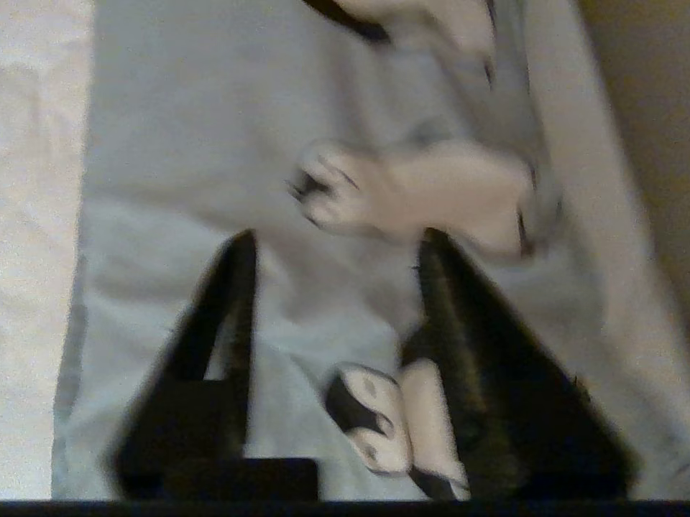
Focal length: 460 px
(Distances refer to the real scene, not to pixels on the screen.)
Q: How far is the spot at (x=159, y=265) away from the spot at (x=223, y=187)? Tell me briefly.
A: My estimate is 0.051 meters.
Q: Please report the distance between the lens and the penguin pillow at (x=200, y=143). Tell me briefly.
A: The camera is 0.243 meters from the penguin pillow at (x=200, y=143).
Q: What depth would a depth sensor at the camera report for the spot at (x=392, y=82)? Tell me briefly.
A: Its depth is about 0.251 meters.
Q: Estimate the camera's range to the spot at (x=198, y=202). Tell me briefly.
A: Maybe 0.230 meters.
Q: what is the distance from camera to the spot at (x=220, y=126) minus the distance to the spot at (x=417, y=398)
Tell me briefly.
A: Roughly 0.052 meters.
